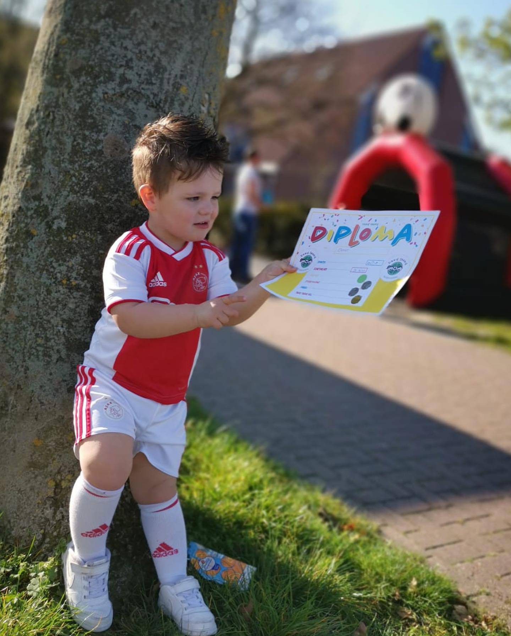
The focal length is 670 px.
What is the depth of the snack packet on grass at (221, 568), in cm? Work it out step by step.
Endpoints: (188, 556), (250, 581)
Real size ~ 26.6 cm
Size in the image = sqrt((250 - 188)**2 + (581 - 556)**2) = 67 px
Depth = focal length * real size / size in the image = 670 * 26.6 / 67 = 266.0 cm
